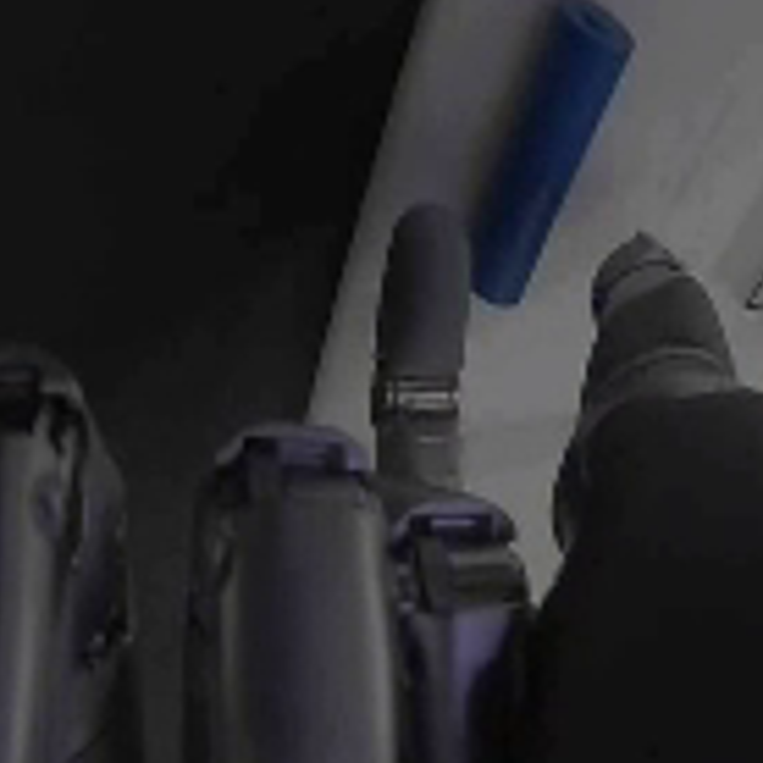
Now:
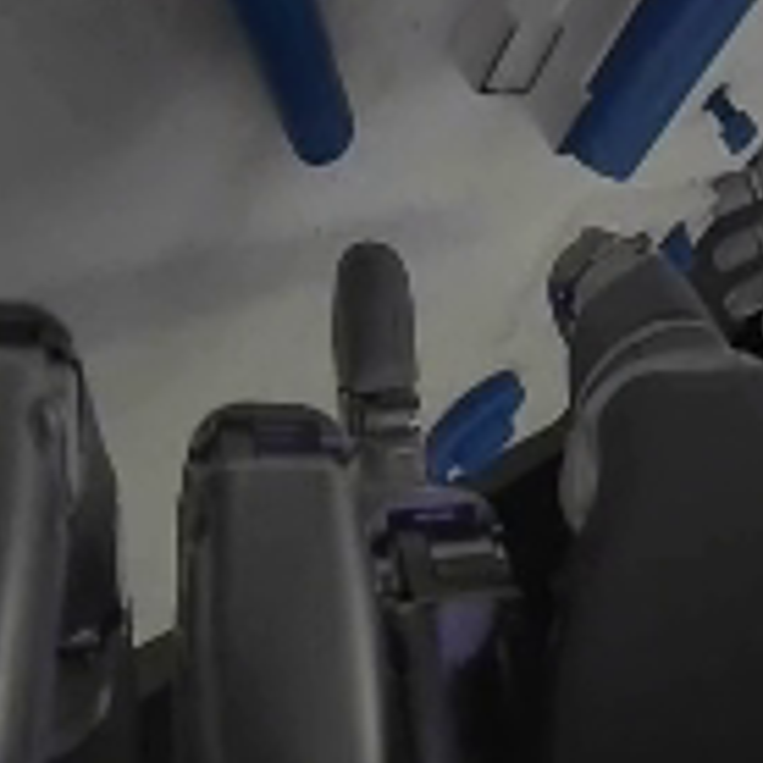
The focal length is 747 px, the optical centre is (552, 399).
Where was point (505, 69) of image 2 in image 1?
out of view
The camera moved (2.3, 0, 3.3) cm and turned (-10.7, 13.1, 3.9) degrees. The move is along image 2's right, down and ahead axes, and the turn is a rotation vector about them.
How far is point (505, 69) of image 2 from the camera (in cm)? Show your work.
In image 1: out of view, so can't triangulate
Depth by eye ≈ 20.9 cm
